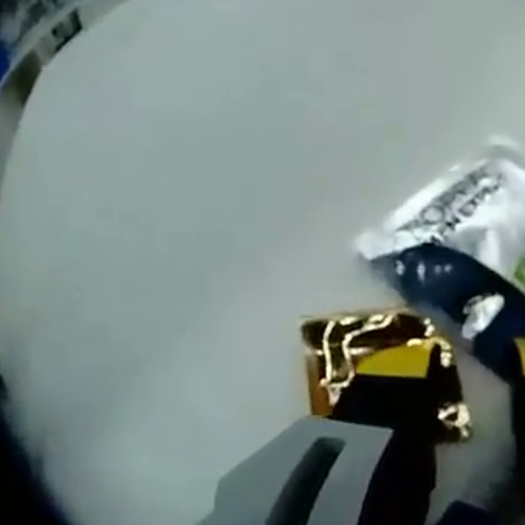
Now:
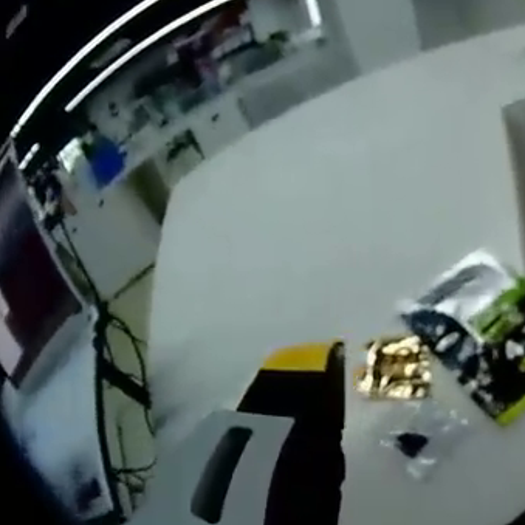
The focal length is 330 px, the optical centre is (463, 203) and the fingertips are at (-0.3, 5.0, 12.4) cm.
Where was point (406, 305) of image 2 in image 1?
[370, 243]
